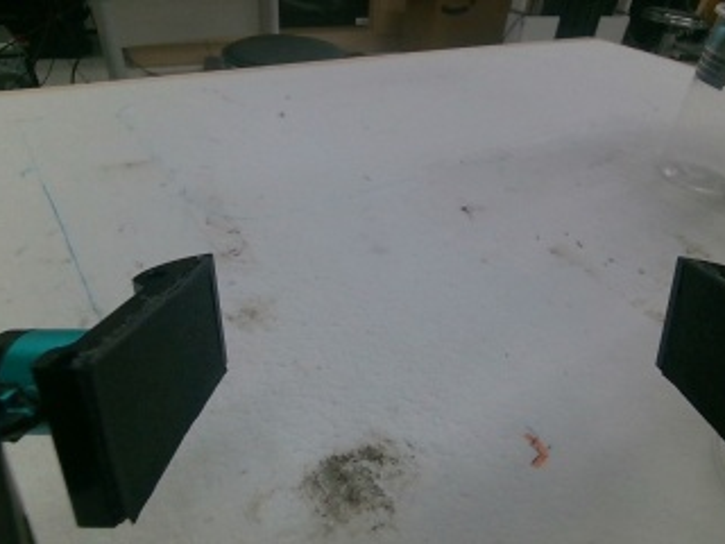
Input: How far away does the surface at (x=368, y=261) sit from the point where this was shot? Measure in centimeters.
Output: 21.2
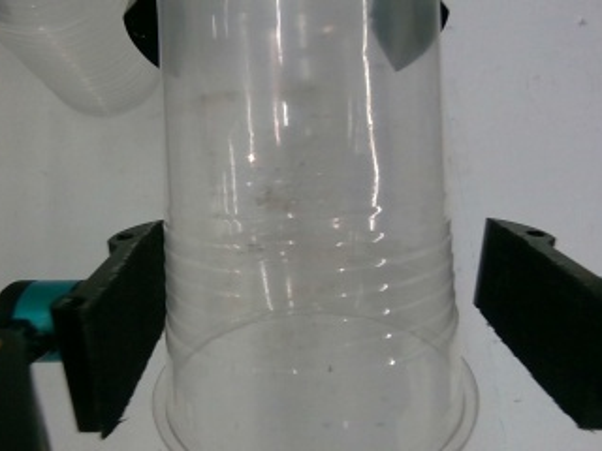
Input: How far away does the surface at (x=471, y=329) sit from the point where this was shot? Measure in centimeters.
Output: 25.9
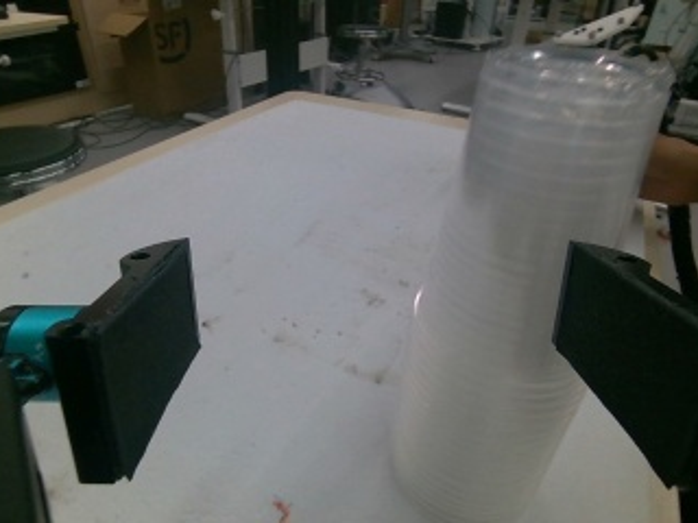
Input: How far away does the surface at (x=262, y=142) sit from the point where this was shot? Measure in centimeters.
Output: 59.5
